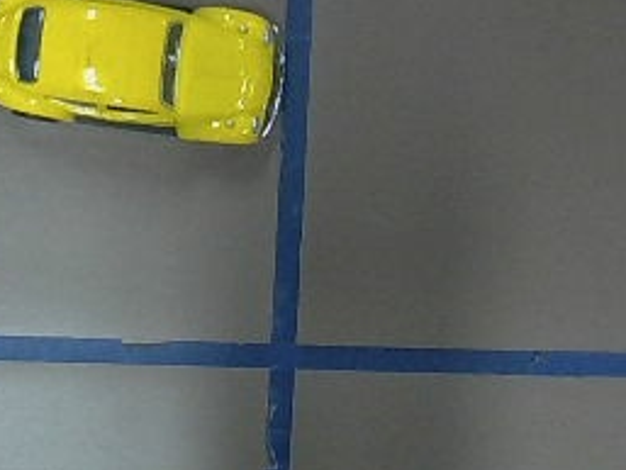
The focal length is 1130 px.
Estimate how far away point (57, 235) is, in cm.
43.9
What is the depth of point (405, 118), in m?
0.43
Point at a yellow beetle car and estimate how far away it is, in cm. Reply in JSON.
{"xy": [62, 52], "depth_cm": 39.7}
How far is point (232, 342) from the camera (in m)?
0.45
